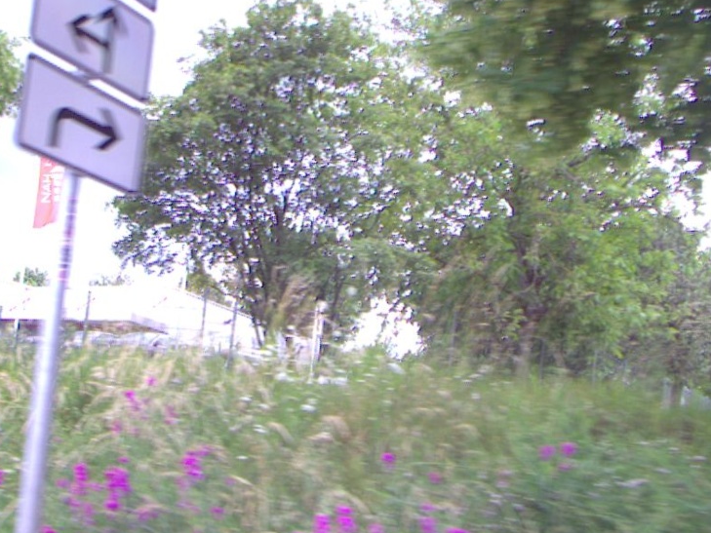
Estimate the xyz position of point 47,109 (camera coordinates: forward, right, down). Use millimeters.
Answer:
(3294, -1049, -509)

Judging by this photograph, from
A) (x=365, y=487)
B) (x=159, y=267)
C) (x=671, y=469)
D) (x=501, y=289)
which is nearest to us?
(x=671, y=469)

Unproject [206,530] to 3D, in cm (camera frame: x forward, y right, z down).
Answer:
(412, -66, 112)

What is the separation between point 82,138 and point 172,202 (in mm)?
10560

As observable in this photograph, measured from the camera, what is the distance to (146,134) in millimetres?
3523

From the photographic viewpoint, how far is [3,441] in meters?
6.97

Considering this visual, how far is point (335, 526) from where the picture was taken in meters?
4.46

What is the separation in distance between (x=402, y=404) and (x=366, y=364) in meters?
0.79

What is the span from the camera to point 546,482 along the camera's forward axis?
4854 millimetres

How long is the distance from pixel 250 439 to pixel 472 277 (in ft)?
44.6

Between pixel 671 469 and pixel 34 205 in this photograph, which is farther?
pixel 34 205

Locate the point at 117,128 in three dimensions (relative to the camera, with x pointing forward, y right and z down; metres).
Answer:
(3.58, -0.88, -0.48)

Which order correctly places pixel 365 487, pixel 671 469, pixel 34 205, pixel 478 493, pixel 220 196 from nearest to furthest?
pixel 671 469 → pixel 478 493 → pixel 365 487 → pixel 220 196 → pixel 34 205

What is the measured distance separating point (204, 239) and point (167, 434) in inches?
353

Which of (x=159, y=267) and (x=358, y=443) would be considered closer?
(x=358, y=443)

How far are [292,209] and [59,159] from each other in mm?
11803

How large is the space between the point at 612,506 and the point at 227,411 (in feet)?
9.65

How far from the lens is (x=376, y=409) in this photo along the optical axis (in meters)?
7.04

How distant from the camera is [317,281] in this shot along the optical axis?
13.4 metres

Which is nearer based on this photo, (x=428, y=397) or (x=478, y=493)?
(x=478, y=493)

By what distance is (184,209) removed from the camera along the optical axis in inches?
602

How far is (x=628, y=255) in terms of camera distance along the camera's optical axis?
1963 centimetres

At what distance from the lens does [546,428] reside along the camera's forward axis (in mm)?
6220
